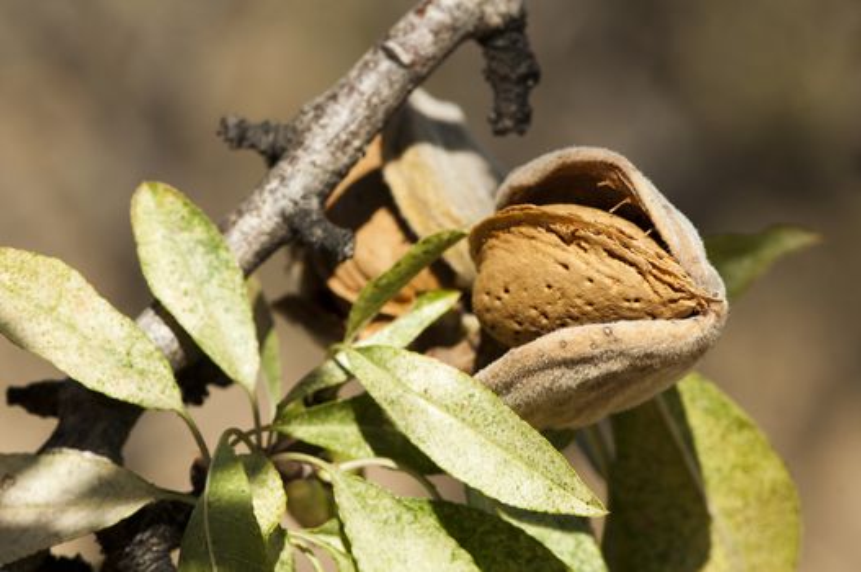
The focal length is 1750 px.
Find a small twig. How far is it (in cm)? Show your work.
Pixel: (510, 77)
Edges: (510, 22), (512, 131)
Span in the image = √((512 - 510)² + (131 - 22)²) = 109 px
Physical span ≈ 1.9 cm
Depth = focal length × physical span / span in the image = 1750 × 1.9 / 109 = 30.5 cm
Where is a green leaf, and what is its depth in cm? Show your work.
Pixel: (469, 432)
Edges: (345, 350), (600, 513)
Span in the image = √((600 - 345)² + (513 - 350)²) = 303 px
Physical span ≈ 4.0 cm
Depth = focal length × physical span / span in the image = 1750 × 4.0 / 303 = 23.1 cm
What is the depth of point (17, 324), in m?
0.234
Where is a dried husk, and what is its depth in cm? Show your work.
Pixel: (610, 344)
Edges: (590, 422), (620, 157)
Span in the image = √((620 - 590)² + (422 - 157)²) = 267 px
Physical span ≈ 3.5 cm
Depth = focal length × physical span / span in the image = 1750 × 3.5 / 267 = 22.9 cm
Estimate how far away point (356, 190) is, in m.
0.288
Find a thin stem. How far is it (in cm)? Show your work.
Pixel: (392, 468)
Edges: (339, 464), (441, 496)
Span in the image = √((441 - 339)² + (496 - 464)²) = 107 px
Physical span ≈ 1.5 cm
Depth = focal length × physical span / span in the image = 1750 × 1.5 / 107 = 24.5 cm
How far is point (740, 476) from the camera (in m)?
0.291
